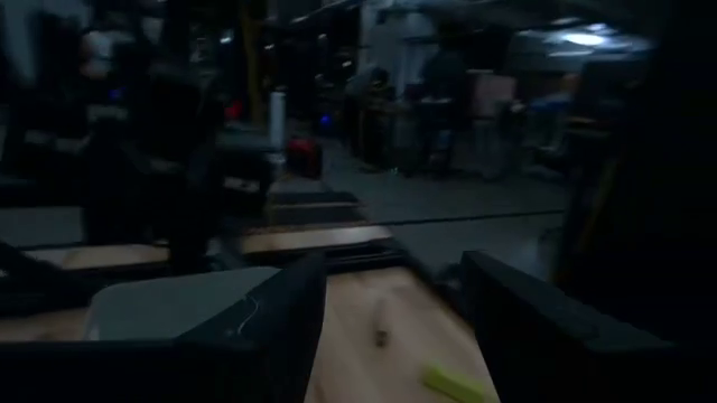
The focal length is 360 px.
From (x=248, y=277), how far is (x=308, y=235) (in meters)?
0.295

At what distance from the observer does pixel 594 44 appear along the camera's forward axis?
15.492ft

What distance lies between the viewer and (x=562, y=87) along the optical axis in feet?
15.843

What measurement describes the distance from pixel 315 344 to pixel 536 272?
2810 millimetres

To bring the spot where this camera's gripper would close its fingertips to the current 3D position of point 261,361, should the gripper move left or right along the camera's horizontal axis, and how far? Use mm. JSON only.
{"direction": "left", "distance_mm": 27}

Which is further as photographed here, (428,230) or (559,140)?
(559,140)

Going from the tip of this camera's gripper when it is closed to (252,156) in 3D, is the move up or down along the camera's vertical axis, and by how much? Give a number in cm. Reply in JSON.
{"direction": "up", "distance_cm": 6.4}

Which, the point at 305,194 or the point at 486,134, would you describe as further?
the point at 486,134

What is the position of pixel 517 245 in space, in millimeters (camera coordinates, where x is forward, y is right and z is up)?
(2990, 1281, -349)

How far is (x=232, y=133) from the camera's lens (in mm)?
928

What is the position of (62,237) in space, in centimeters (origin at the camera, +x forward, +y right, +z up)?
(75.8, -63.0, -7.3)

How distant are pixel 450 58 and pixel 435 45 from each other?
27.8 centimetres

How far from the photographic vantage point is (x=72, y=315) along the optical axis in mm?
451

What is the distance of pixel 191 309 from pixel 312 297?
40.4 centimetres

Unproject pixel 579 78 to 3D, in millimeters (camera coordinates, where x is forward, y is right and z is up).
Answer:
(2874, 1739, 993)

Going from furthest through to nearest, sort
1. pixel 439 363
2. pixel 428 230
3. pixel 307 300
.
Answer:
pixel 428 230 > pixel 439 363 > pixel 307 300

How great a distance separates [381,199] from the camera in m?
3.702

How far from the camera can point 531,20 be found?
15.606 ft

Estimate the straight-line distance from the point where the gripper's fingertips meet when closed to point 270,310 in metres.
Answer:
0.049

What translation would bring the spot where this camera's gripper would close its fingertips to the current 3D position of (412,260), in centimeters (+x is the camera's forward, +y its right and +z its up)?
(55.9, 8.4, -8.6)

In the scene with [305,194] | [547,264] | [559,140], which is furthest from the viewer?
[559,140]

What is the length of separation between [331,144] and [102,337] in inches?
194.68

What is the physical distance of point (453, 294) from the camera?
575mm

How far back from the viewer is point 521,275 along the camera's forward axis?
0.279 ft

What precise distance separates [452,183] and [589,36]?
2.696 m

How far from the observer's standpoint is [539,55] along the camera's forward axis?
15.755 ft

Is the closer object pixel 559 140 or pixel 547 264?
pixel 547 264
